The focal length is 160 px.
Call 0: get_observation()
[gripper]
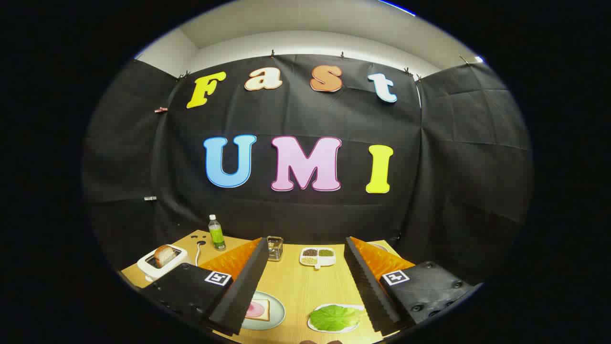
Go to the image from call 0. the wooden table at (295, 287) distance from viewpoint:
421 mm
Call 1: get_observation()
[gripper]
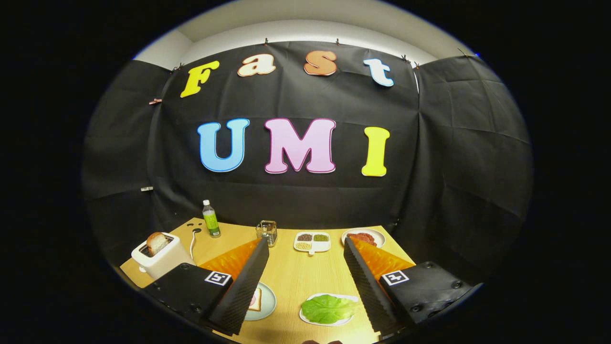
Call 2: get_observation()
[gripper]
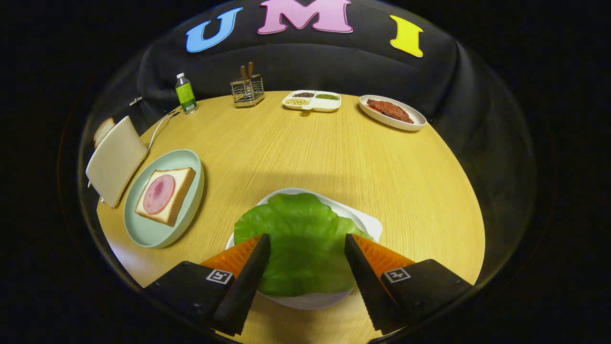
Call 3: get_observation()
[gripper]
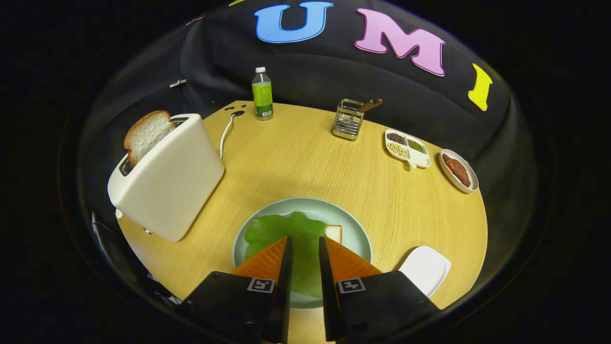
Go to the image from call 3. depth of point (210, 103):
684 mm
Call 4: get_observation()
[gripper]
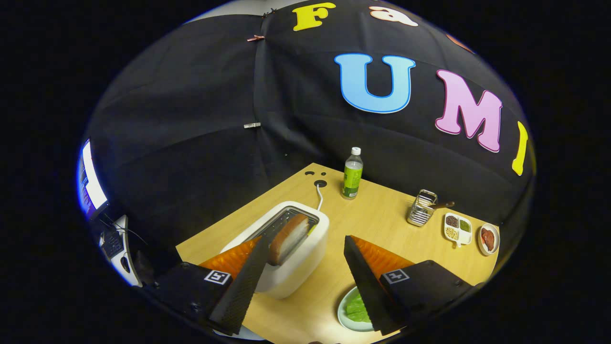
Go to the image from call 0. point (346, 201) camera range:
831 mm
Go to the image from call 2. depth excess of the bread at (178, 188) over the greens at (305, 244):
47 mm
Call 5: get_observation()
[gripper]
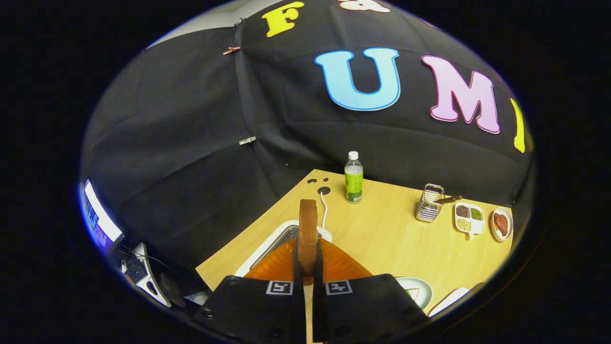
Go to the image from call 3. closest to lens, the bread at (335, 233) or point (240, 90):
the bread at (335, 233)
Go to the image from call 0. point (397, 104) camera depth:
815 mm
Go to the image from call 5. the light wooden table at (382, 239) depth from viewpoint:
400 mm
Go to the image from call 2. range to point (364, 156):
251 mm
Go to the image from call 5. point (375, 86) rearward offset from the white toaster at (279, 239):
161 mm
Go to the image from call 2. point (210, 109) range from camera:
449 mm
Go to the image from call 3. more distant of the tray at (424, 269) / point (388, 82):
point (388, 82)
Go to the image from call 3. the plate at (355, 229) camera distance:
230 mm
